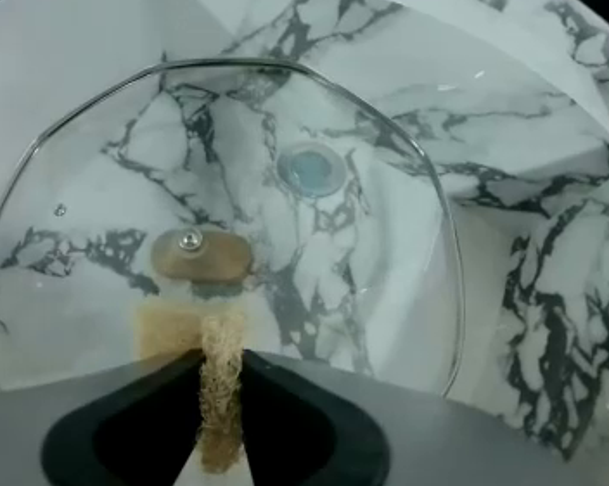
Query: Depth-wise, the lid at (x=355, y=298) or the drain at (x=315, y=170): which comes first?
Result: the lid
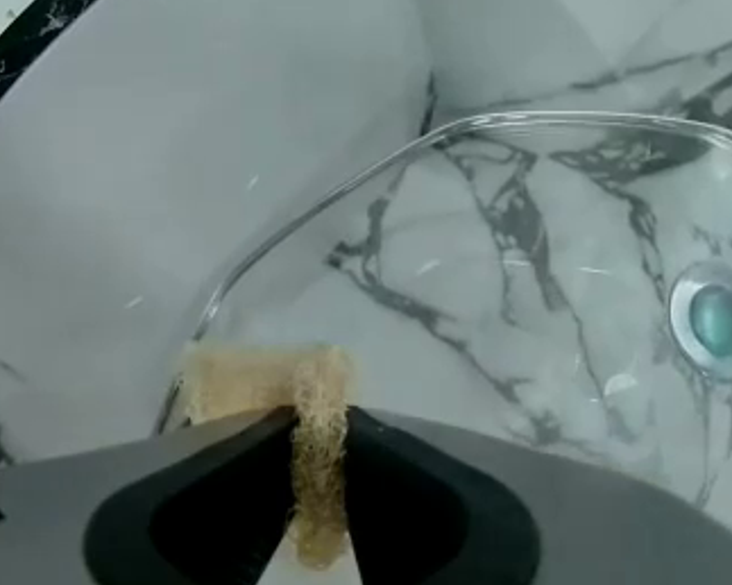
Query: Depth-wise, the marble sink at (x=270, y=66) or the point at (x=60, y=89): which comes first?
Result: the point at (x=60, y=89)
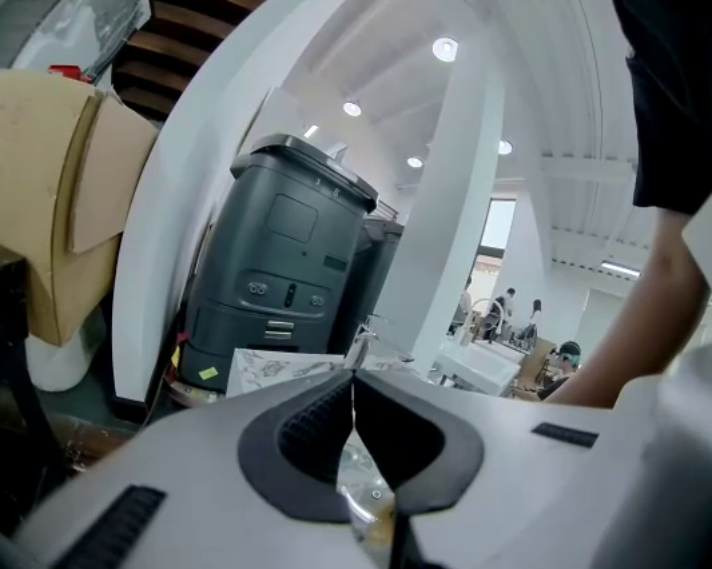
Query: Depth-wise, the point at (x=199, y=349) or the point at (x=374, y=182): which comes first?
Result: the point at (x=199, y=349)
